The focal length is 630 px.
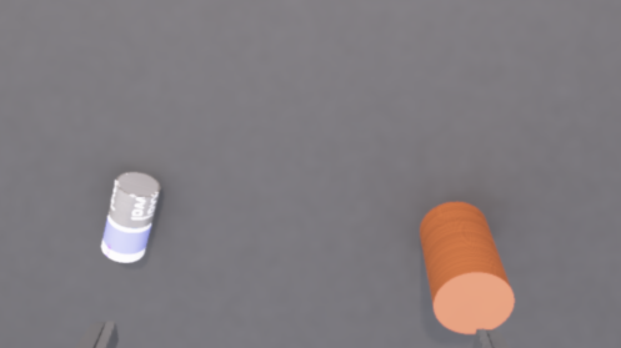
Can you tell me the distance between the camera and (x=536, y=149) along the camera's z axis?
364 mm

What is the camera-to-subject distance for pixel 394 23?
1.087ft

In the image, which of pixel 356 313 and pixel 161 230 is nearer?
pixel 161 230

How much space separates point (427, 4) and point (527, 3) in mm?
52

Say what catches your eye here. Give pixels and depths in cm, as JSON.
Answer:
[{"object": "cylinder", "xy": [464, 268], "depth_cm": 32.9}, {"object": "battery", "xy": [130, 216], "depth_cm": 36.9}]

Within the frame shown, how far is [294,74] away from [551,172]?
0.539 ft

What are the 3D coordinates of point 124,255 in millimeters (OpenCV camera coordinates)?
(-113, 49, 384)

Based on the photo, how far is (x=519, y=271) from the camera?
0.409 m

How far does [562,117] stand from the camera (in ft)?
1.161

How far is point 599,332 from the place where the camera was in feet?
1.415

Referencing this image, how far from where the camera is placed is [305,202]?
390 mm

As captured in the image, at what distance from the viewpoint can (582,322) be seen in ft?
1.403

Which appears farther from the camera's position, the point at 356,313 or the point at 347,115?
the point at 356,313

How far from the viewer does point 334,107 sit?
35.7 cm

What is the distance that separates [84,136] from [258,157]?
104mm

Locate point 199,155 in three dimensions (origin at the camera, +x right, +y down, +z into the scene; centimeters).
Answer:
(-6.7, -1.1, 37.6)

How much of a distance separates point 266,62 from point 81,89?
0.108 meters
